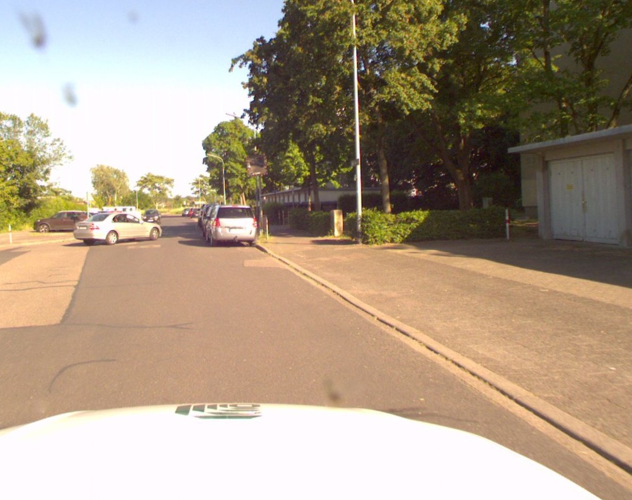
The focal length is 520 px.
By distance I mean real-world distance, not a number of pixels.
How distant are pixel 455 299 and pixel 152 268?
21.9 feet

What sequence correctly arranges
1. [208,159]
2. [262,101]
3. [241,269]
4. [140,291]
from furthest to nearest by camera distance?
[208,159]
[262,101]
[241,269]
[140,291]

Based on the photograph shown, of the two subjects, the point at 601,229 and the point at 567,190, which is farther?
the point at 567,190

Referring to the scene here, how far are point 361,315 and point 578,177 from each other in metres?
11.4

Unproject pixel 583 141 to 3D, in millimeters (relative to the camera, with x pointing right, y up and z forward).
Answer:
(6828, 2905, 15403)

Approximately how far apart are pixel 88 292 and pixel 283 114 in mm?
14559

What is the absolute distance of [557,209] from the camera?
1679 cm

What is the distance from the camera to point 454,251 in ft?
42.8

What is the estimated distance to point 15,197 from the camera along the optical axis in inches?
1390

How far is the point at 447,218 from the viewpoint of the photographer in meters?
17.8

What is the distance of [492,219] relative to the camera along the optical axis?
59.2 feet

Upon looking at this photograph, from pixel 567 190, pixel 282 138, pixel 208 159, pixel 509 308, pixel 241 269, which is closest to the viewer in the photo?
pixel 509 308

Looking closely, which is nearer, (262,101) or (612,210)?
(612,210)

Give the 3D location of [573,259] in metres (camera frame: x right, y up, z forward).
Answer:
(4.81, -0.14, 11.46)

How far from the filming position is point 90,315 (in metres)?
6.64

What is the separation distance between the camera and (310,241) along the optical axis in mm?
17894

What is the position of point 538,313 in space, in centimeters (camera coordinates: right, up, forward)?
(254, -72, 701)

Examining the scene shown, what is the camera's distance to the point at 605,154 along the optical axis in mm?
14856

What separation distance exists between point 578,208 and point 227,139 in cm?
6460

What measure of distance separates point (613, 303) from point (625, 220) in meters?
7.97

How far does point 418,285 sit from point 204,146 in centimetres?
7029

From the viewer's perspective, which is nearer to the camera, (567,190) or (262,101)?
(567,190)

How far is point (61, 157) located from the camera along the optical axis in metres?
42.5
